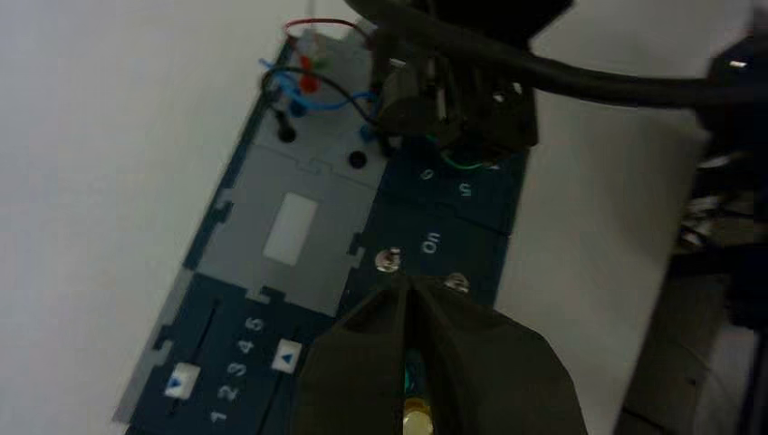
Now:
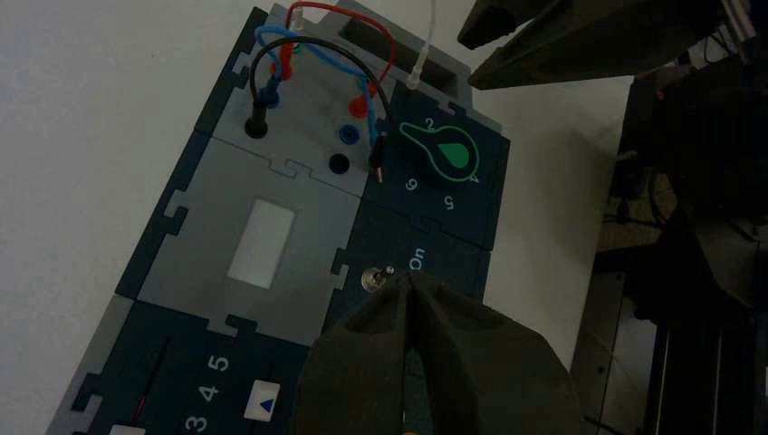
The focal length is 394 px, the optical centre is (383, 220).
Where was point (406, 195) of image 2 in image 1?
[421, 184]
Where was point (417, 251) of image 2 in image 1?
[431, 235]
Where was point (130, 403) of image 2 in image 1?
[190, 348]
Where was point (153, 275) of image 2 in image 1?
[207, 254]
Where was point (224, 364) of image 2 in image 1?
[258, 325]
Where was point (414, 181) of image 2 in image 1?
[430, 171]
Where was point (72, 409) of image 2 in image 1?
[154, 348]
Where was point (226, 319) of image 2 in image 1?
[261, 289]
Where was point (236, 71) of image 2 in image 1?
[272, 88]
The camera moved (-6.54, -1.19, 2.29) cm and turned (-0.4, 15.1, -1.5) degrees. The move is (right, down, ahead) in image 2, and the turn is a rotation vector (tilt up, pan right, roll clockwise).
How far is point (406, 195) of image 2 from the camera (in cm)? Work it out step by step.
Match in image 1: (421, 184)
Lens distortion: small
Without the rotation = (421, 184) rotated by (0.4, -15.1, 1.5) degrees = (317, 181)
Shift in x = 317 - 406 = -89 px
Pixels from centre = 317 - 383 = -66 px
Depth = (focal length * move right - pixels from centre * move ahead) / shift = (394 * (-6.54) - (-66) * 2.29) / (-89) = (-2576.76 - (-151.14)) / (-89) = -2425.62 / (-89) = 27.3 cm
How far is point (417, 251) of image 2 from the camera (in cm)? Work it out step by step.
Match in image 1: (431, 235)
Lens distortion: small
Without the rotation = (431, 235) rotated by (0.4, -15.1, 1.5) degrees = (326, 232)
Shift in x = 326 - 417 = -91 px
Pixels from centre = 326 - 383 = -57 px
Depth = (focal length * move right - pixels from centre * move ahead) / shift = (394 * (-6.54) - (-57) * 2.29) / (-91) = (-2576.76 - (-130.53)) / (-91) = -2446.23 / (-91) = 26.9 cm
